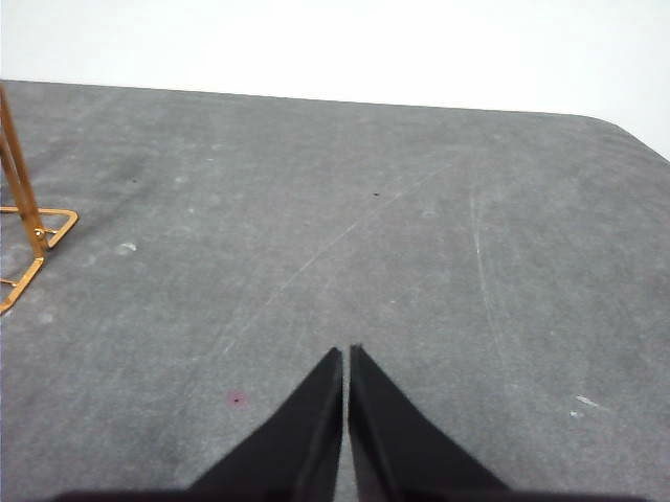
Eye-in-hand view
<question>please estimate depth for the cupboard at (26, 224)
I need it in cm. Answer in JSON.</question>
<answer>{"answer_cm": 31.3}</answer>
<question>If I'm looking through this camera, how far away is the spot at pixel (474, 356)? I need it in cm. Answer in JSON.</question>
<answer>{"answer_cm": 28.4}</answer>
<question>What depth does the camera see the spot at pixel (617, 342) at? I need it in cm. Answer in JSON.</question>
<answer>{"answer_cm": 30.3}</answer>
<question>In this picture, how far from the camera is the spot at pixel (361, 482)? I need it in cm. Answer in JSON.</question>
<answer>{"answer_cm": 10.5}</answer>
